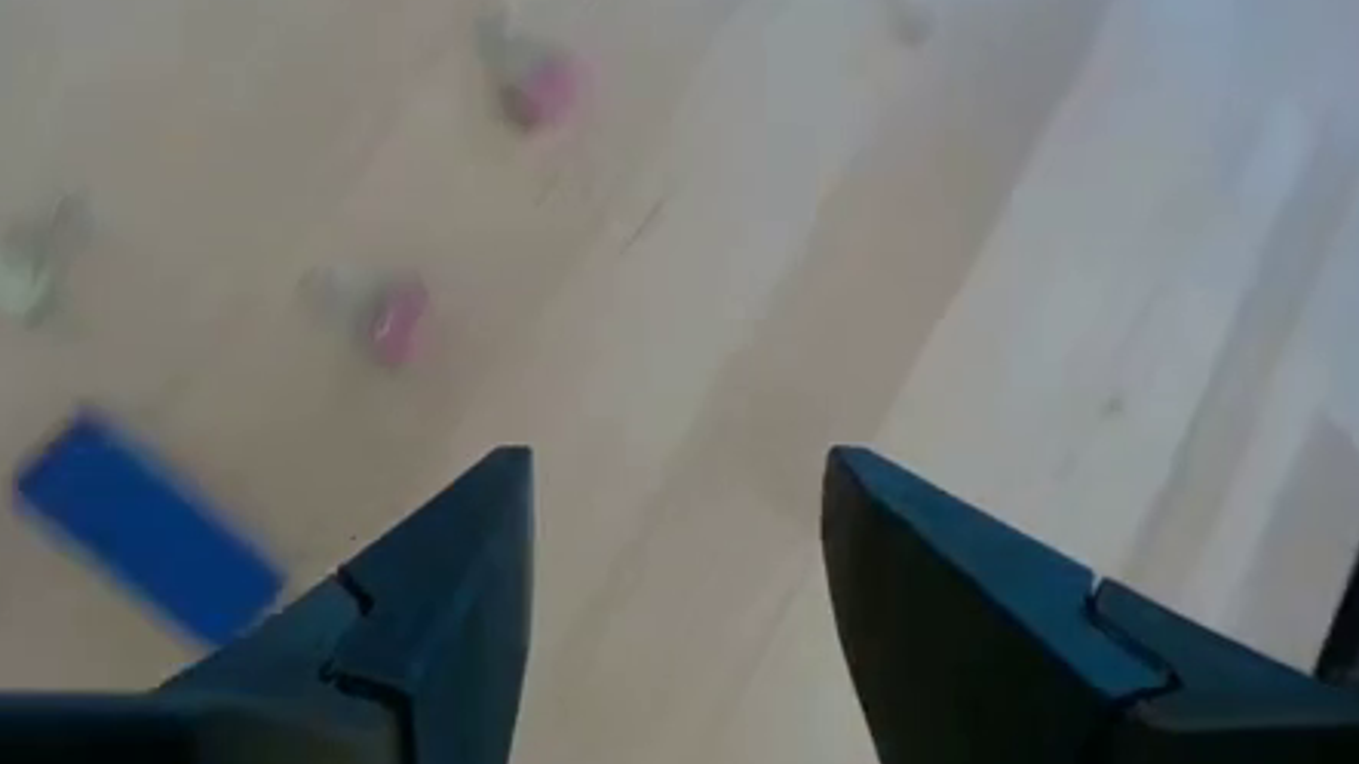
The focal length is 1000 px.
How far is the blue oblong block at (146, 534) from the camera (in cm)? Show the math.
True span ≈ 1.9 cm
Edge pixels: (114, 575), (183, 489)
Apparent span = √((183 - 114)² + (575 - 489)²) = 110 px
Depth = focal length · true span / apparent span = 1000 · 1.9 / 110 = 17.3 cm
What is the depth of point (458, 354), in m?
0.211
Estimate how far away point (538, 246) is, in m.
0.220
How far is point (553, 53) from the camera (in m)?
0.225
